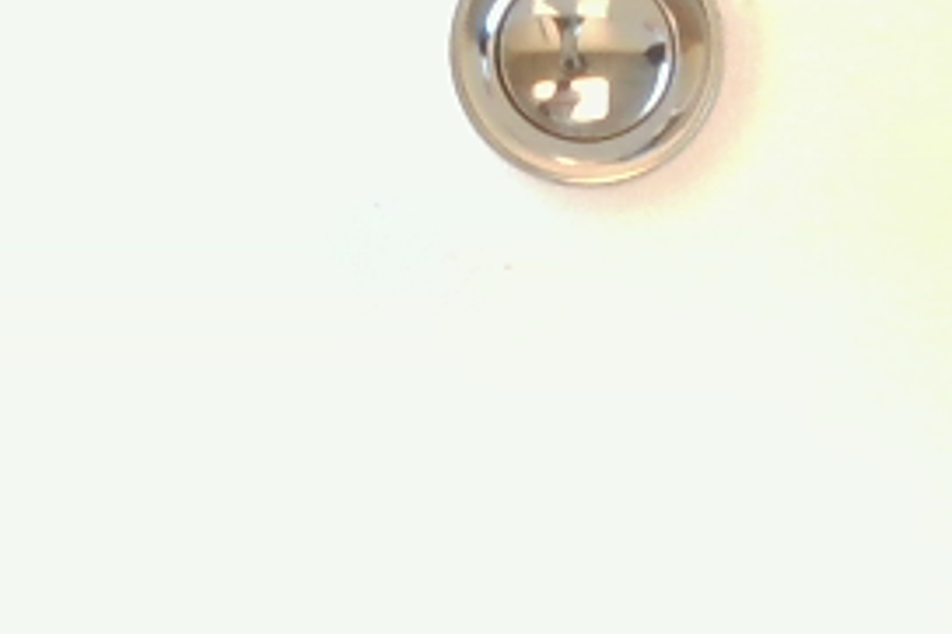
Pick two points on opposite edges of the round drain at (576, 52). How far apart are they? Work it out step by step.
Actual span ≈ 4.4 cm
Edges: (453, 52), (715, 52)
Span in pixels = 715 - 453 = 262 px
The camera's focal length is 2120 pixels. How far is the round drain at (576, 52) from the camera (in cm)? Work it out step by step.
Depth = focal length · actual span / span in pixels = 2120 · 4.4 / 262 = 35.6 cm
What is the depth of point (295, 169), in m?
0.365
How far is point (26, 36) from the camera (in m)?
0.369
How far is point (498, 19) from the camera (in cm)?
36.4
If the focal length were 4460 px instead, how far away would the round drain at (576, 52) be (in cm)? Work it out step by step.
Depth = focal length · actual span / span in pixels = 4460 · 4.4 / 262 = 74.9 cm
